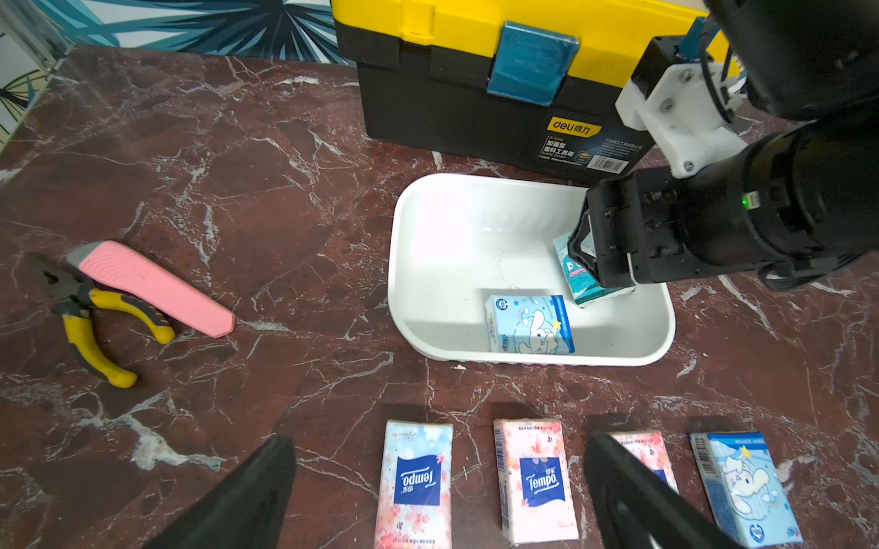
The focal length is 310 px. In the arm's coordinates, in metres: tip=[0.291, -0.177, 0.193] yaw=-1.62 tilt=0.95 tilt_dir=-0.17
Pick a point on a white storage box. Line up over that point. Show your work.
White storage box: at (442, 238)
Spot straight below the gripper: (405, 444)
Gap right in the image ≈ 0.033 m
Gap up in the image ≈ 0.188 m
Image right, in the arm's axes = (cos(yaw), sin(yaw)) = (cos(-1.62), sin(-1.62)) = (-0.049, -0.999)
Image up, in the arm's axes = (-sin(yaw), cos(yaw)) = (0.999, -0.049)
Move = gap right × image right + gap up × image up = 0.033 × (-0.049, -0.999) + 0.188 × (0.999, -0.049) = (0.186, -0.042) m
Goal = tip + move = (0.291, -0.177) + (0.186, -0.042) = (0.477, -0.219) m
Length of the move = √(0.186² + (-0.042)²) = 0.191 m
Lined up to begin with (within 0.02 m)? 0.191 ≥ 0.02, so no
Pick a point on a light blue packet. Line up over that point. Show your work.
Light blue packet: at (531, 324)
Spot straight below the gripper: (405, 444)
Gap right in the image ≈ 0.109 m
Gap up in the image ≈ 0.089 m
Image right, in the arm's axes = (cos(yaw), sin(yaw)) = (cos(-1.62), sin(-1.62)) = (-0.049, -0.999)
Image up, in the arm's axes = (-sin(yaw), cos(yaw)) = (0.999, -0.049)
Move = gap right × image right + gap up × image up = 0.109 × (-0.049, -0.999) + 0.089 × (0.999, -0.049) = (0.084, -0.113) m
Goal = tip + move = (0.291, -0.177) + (0.084, -0.113) = (0.375, -0.290) m
Length of the move = √(0.084² + (-0.113)²) = 0.141 m
Lined up to begin with (within 0.02 m)? 0.141 ≥ 0.02, so no
